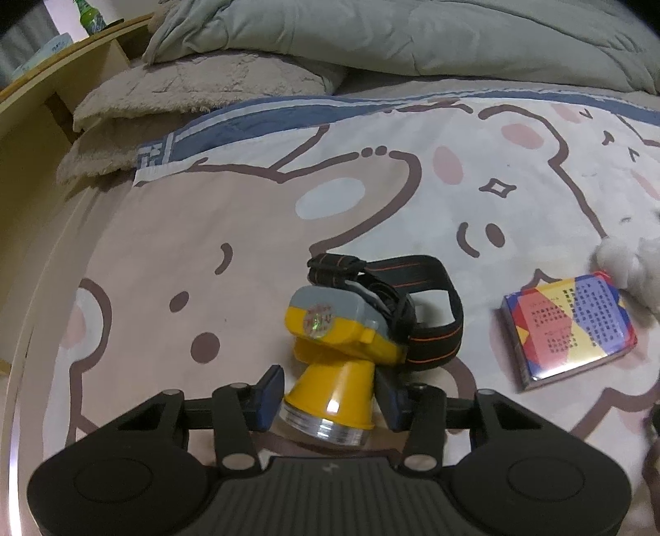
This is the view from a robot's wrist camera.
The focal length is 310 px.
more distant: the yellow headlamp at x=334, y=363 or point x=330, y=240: Point x=330, y=240
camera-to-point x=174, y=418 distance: 3.1 in
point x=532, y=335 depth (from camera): 6.1 in
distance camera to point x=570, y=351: 5.5 in
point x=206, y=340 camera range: 8.4 in
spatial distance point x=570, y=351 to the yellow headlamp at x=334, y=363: 5.5 in
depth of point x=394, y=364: 5.7 in
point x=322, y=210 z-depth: 10.4 in
